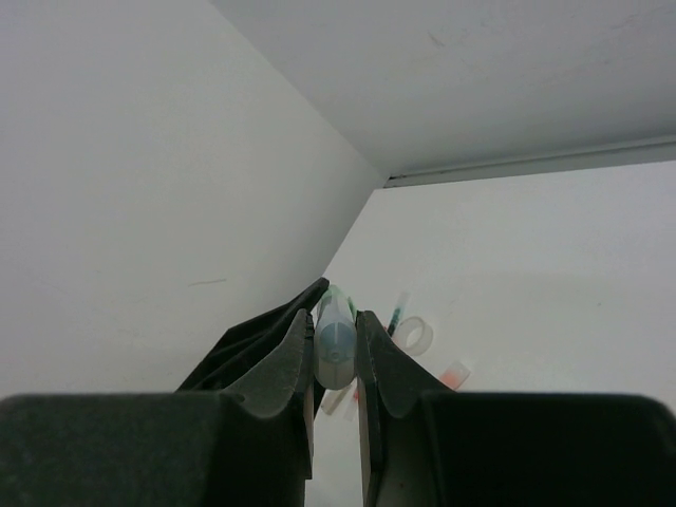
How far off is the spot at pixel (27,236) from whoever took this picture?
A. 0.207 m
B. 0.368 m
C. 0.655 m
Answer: C. 0.655 m
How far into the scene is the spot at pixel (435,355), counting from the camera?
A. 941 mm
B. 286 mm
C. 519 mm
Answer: C. 519 mm
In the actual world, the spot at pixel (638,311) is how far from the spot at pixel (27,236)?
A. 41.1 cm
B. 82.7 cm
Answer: B. 82.7 cm
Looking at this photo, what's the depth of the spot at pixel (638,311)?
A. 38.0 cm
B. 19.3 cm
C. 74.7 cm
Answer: A. 38.0 cm
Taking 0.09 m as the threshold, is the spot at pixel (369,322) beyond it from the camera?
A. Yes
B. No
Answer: A. Yes
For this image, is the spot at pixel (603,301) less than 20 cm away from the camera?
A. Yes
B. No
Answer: B. No
